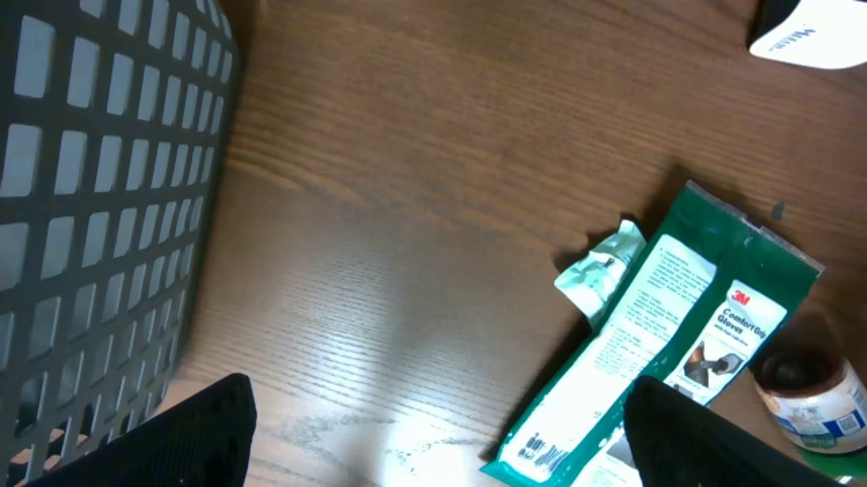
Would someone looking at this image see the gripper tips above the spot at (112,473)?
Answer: Yes.
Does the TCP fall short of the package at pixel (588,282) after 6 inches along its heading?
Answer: Yes.
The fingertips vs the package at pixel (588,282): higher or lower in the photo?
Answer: Lower.
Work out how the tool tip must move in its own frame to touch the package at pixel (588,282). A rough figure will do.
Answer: Right by 0.13 metres, then down by 0.11 metres, then forward by 0.24 metres.
